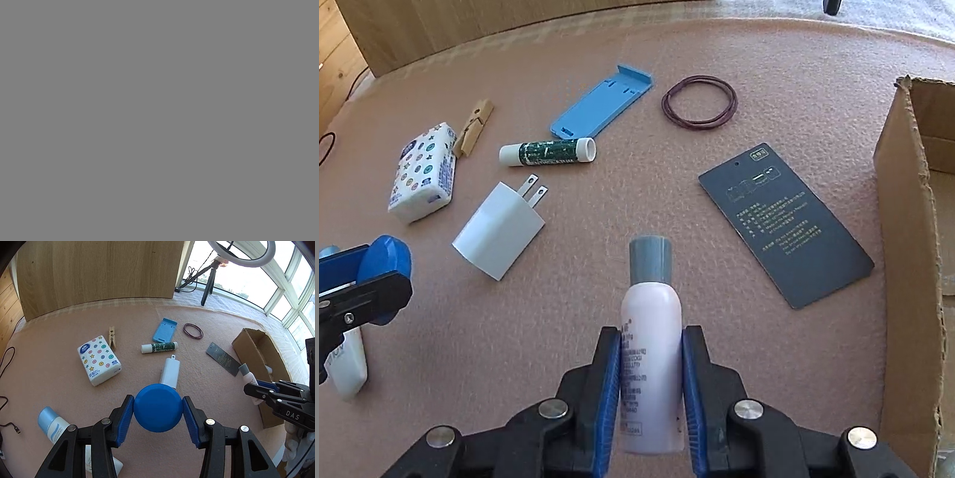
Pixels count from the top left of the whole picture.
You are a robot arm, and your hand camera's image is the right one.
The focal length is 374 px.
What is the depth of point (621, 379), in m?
0.113
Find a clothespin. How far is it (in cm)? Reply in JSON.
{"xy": [474, 128], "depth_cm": 27.9}
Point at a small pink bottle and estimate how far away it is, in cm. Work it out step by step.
Position in the image: (652, 336)
Endpoints: (621, 345), (681, 345)
Apparent size = 681 − 621 = 60 px
Physical size ≈ 1.9 cm
Distance from the camera = focal length × physical size / apparent size = 374 × 1.9 / 60 = 11.8 cm
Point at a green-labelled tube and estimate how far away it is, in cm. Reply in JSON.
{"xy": [549, 152], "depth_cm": 23.5}
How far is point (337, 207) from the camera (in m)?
0.314
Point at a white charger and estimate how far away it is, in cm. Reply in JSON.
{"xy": [501, 234], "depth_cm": 19.6}
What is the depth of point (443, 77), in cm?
37.0
